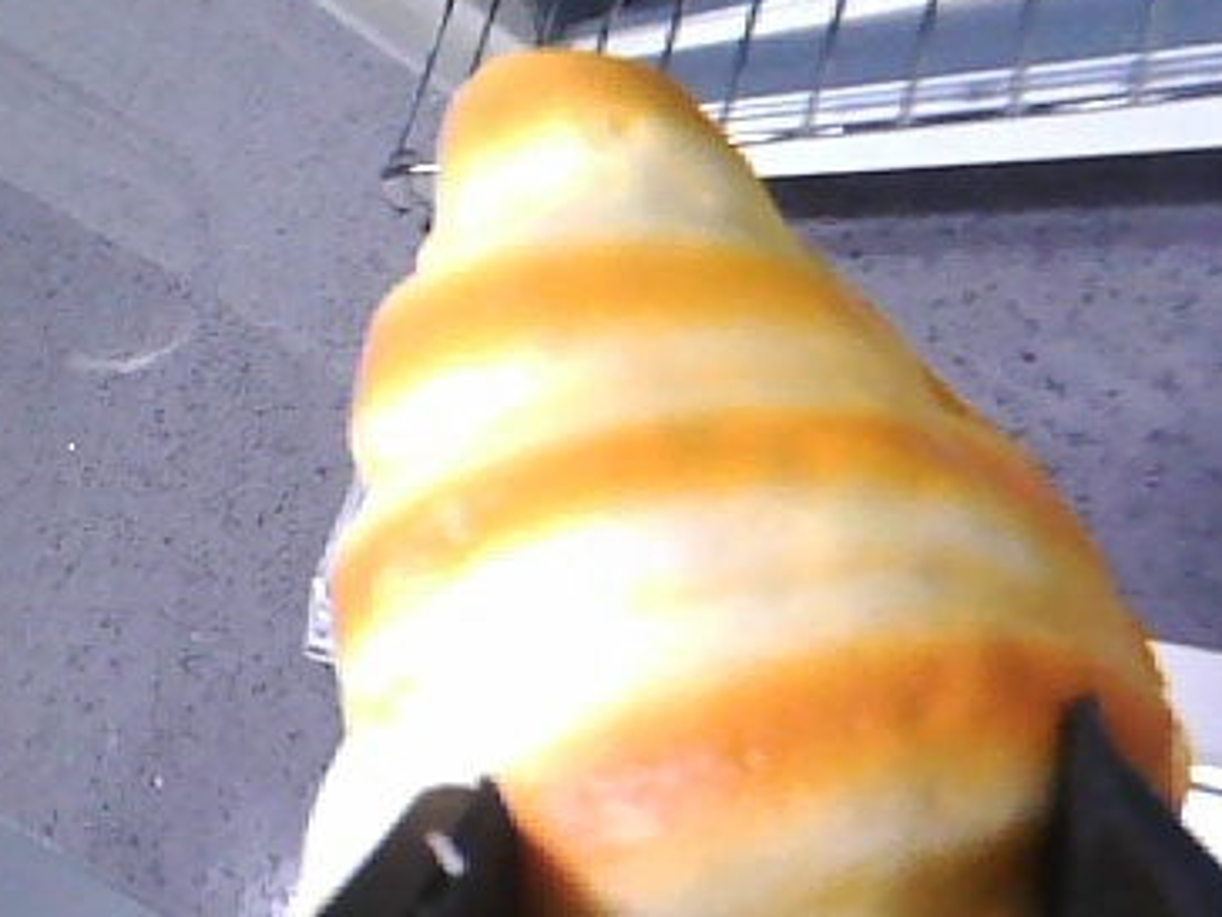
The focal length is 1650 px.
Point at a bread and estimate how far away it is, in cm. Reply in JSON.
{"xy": [699, 572], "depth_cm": 10.7}
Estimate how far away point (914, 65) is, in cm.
34.7
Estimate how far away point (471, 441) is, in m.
0.12
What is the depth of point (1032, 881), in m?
0.11
